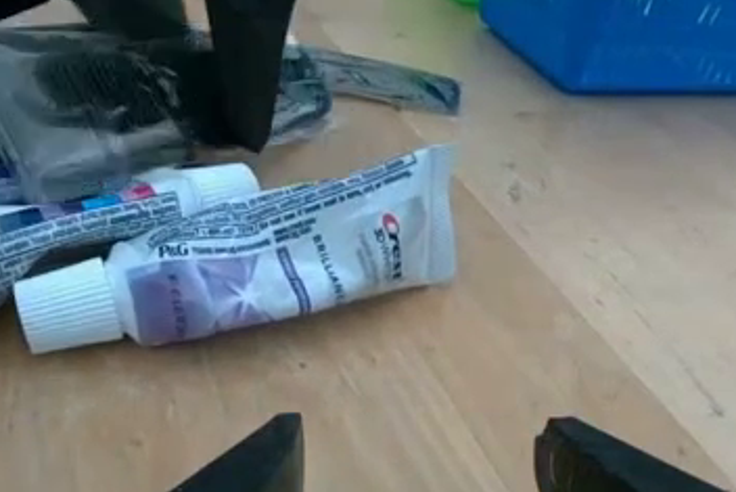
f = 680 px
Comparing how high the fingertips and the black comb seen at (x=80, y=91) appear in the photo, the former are lower.
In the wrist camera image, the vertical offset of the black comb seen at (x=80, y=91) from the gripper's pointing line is 51 millimeters up.
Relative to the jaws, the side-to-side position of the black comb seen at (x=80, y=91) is 76 millimeters left.
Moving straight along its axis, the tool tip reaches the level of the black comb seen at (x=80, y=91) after 76 millimeters.
